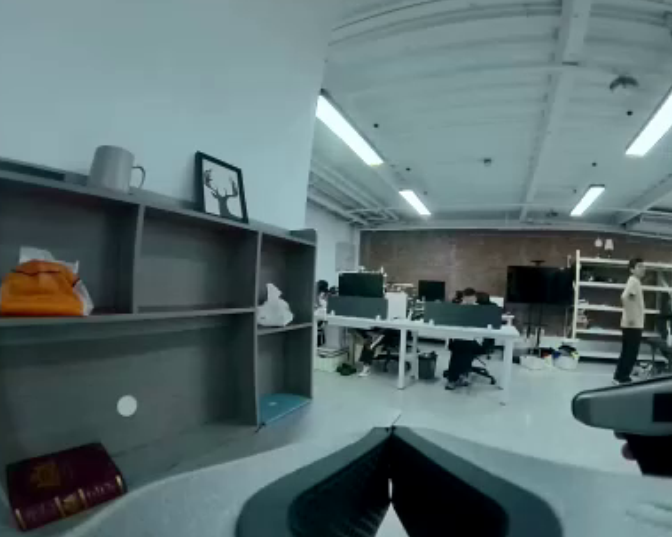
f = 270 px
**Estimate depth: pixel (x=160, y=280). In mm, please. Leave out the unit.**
623

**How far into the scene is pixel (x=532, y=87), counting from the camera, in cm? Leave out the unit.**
165.5

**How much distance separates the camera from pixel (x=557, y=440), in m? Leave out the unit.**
1.337

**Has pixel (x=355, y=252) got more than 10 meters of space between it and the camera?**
no

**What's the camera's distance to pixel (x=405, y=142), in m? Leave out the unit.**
2.995

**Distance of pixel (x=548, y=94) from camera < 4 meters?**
yes

